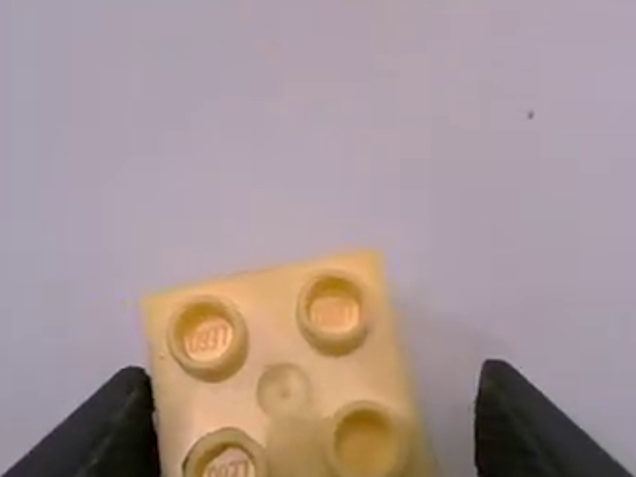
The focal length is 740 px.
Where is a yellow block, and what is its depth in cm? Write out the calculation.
Pixel: (296, 455)
Edge pixels: (161, 454), (416, 412)
Size in the image = √((416 - 161)² + (454 - 412)²) = 258 px
Actual size ≈ 3.0 cm
Distance from the camera = focal length · actual size / size in the image = 740 · 3.0 / 258 = 8.6 cm
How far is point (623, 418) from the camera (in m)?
0.105
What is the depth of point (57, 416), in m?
0.105
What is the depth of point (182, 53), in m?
0.133
